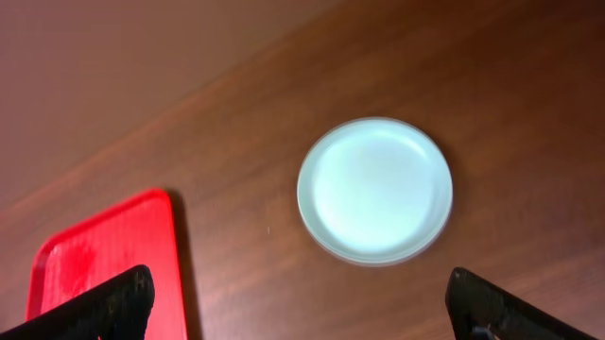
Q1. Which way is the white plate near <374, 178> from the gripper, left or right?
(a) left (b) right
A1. (b)

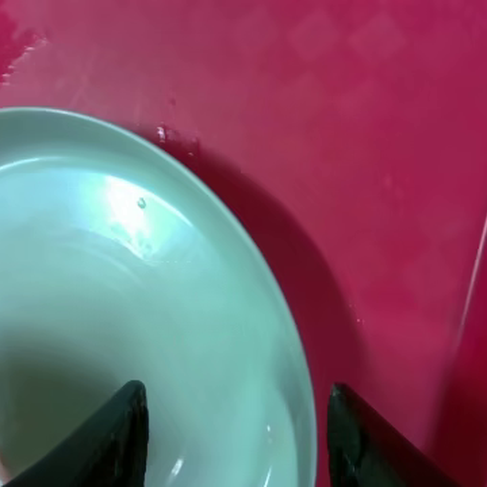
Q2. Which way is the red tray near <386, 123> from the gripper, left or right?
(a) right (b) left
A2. (a)

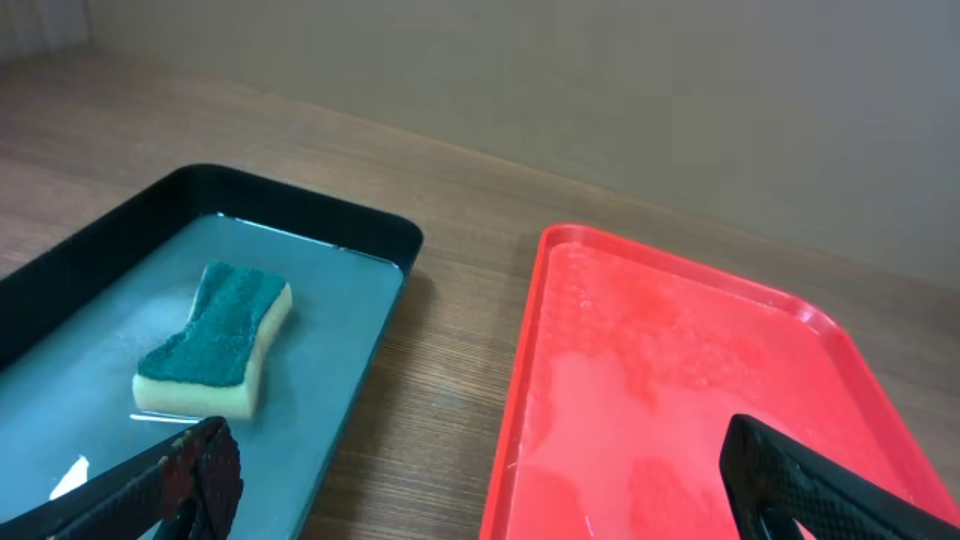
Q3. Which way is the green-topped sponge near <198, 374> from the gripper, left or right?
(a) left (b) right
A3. (a)

